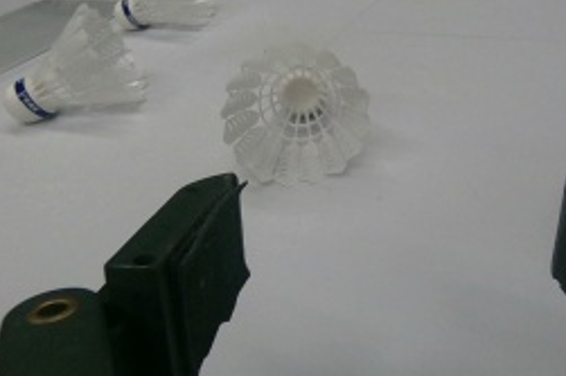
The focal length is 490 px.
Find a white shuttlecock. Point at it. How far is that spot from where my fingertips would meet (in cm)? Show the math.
Where the fingertips would meet: pixel (398, 231), depth ≈ 11.2 cm
White shuttlecock: pixel (296, 109), depth ≈ 22.1 cm
Ahead = object depth − fingertip depth = 22.1 − 11.2 = 10.9 cm
Right of the fingertips ≈ -3.7 cm
Down from the fingertips ≈ -4.7 cm
Straight-line distance = √(ahead² + right² + down²) = √(10.9² + (-3.7)² + (-4.7)²) = 12.4 cm
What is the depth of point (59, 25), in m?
0.40
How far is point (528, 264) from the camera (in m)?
0.17
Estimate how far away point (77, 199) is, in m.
0.23
